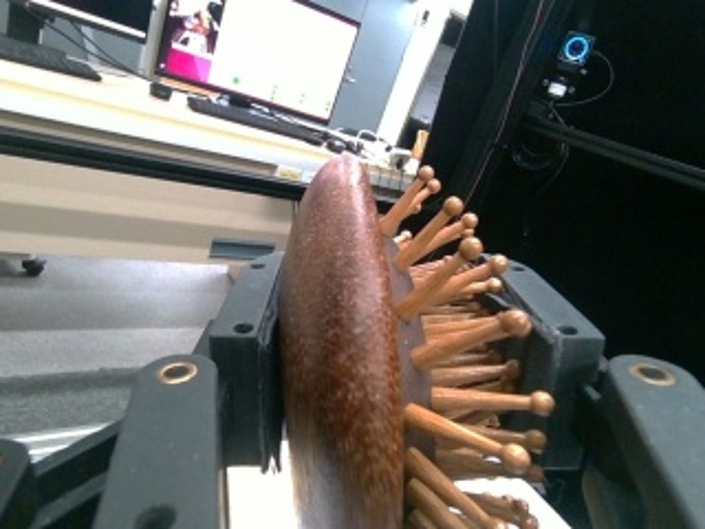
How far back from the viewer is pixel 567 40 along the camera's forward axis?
1.252 meters

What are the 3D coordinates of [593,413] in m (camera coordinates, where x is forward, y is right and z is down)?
(0.078, 0.039, 0.024)

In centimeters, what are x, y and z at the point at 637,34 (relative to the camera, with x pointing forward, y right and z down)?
(118.0, 69.2, -55.9)

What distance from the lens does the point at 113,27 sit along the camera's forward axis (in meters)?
1.349

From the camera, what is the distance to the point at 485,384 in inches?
3.62

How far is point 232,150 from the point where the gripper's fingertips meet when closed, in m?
1.239

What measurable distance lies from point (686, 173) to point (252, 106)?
1236mm

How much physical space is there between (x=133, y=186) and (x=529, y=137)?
1.084m

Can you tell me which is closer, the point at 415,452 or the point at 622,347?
the point at 415,452

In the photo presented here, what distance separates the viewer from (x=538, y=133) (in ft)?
4.342

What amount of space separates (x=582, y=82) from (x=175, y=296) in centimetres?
152.6

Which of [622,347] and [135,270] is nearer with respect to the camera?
[622,347]

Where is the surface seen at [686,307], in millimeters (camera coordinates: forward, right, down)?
(1101, 752, 97)

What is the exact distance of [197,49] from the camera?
144.4 centimetres

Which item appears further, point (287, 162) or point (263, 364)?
point (287, 162)

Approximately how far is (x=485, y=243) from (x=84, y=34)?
1.421 m

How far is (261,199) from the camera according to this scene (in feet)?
4.676

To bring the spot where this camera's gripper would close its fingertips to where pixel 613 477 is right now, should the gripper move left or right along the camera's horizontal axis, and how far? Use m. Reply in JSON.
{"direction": "right", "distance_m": 0.034}

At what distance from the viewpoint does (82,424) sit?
45.86 inches

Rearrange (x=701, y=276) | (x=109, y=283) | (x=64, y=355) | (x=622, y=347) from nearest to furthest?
(x=701, y=276), (x=622, y=347), (x=64, y=355), (x=109, y=283)

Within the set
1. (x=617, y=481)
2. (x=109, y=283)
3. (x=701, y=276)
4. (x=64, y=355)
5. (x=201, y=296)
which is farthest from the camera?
(x=201, y=296)

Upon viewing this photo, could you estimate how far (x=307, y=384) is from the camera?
73mm

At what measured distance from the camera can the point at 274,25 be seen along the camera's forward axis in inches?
59.46

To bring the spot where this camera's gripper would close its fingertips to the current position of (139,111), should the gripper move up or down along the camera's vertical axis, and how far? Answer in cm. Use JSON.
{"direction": "up", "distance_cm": 37.8}

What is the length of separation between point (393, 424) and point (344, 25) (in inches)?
69.08

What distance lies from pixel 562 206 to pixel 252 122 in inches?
36.83

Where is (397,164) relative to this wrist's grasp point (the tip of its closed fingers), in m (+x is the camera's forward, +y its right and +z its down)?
(1.572, 0.151, -0.359)
